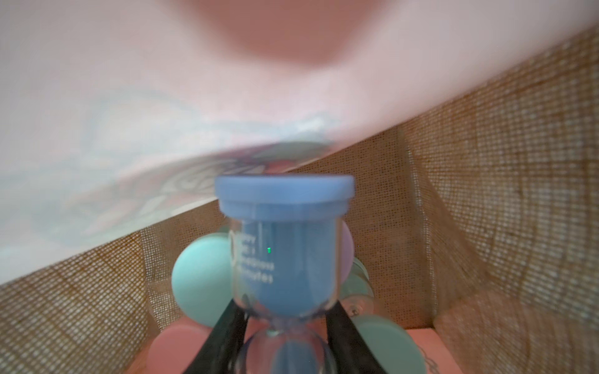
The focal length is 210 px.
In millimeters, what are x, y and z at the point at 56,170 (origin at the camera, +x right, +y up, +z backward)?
(-53, 4, -48)

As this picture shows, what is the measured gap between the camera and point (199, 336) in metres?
0.096

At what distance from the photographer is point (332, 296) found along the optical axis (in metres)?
0.072

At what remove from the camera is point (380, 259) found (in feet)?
0.605

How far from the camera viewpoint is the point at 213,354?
0.209 ft

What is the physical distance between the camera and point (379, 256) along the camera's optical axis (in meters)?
0.184

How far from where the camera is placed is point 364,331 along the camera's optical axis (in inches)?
3.70

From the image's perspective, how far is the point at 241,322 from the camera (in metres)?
0.084

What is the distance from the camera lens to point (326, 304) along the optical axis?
0.226 feet

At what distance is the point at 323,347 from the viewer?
0.071 meters
